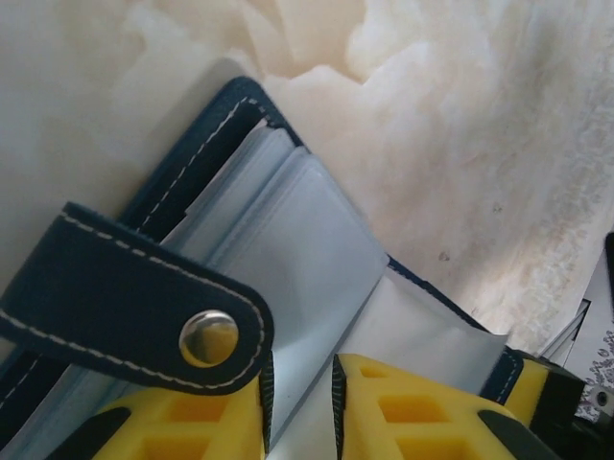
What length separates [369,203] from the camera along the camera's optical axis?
5.02 inches

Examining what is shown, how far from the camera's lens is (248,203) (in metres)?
0.08

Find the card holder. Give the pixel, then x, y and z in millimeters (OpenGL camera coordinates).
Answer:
(278, 240), at (-5, -2, -88)

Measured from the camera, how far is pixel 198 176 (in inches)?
3.03

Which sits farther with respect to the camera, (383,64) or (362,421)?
(383,64)

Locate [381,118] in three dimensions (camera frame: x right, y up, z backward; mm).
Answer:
(25, 36, -117)

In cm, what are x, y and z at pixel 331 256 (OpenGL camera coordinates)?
(0.8, -0.6, -10.2)

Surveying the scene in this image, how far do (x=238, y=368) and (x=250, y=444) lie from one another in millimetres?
16

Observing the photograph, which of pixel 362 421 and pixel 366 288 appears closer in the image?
pixel 362 421

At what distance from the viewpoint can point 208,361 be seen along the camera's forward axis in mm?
62

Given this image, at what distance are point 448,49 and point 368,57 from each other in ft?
0.14

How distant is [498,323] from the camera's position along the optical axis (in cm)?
28.5

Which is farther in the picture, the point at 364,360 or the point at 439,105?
the point at 439,105

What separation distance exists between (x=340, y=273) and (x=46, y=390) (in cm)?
7.3

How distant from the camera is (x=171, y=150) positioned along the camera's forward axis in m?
0.08

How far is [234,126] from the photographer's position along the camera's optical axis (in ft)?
0.26

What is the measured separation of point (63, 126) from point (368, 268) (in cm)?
8.6

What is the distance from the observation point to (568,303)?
0.47 meters
